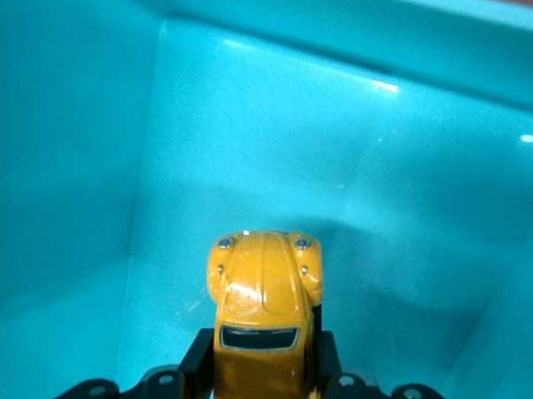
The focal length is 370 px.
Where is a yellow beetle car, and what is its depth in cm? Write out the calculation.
Location: (265, 275)
Edge pixels: (214, 339), (312, 339)
Span in pixels = 312 - 214 = 98 px
True span ≈ 3.7 cm
Distance = focal length * true span / span in pixels = 370 * 3.7 / 98 = 14.0 cm
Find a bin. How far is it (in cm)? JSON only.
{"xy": [402, 128], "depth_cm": 18.8}
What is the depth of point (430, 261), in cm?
20.4
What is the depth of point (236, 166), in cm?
21.6
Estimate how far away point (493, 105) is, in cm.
17.3
